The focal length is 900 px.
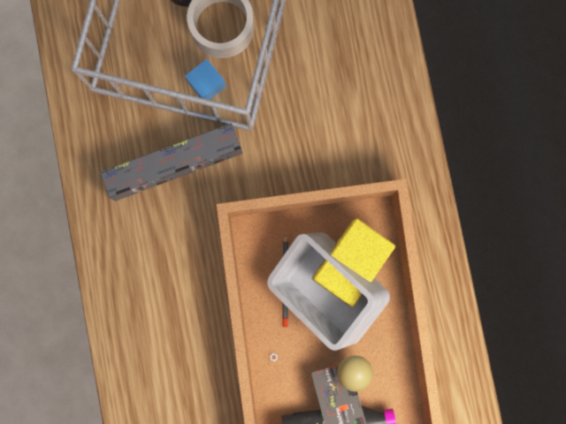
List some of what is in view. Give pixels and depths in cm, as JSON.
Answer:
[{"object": "bin", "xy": [320, 302], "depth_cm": 124.7}, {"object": "ball", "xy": [355, 373], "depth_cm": 117.4}]

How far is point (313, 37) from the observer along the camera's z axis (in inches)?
51.65

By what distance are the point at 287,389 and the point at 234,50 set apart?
19.26 inches

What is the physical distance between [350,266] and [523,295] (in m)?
0.464

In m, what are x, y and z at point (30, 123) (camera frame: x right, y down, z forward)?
(-0.591, -0.208, 2.099)

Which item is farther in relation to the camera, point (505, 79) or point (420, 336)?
point (505, 79)

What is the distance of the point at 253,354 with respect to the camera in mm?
1268

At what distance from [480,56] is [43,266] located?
1.121m

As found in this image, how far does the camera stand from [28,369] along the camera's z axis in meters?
2.048

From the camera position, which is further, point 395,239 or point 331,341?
point 395,239

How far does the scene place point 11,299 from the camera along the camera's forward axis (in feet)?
6.766

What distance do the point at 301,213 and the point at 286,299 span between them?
0.138 m

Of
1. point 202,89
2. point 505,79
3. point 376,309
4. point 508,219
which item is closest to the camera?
point 376,309

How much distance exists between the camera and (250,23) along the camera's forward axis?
49.79 inches

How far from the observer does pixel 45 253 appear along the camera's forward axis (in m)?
2.072

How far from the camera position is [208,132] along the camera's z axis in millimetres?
1252

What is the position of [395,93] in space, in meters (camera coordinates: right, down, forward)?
(0.164, -0.173, 1.305)

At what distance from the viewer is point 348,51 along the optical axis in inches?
51.58
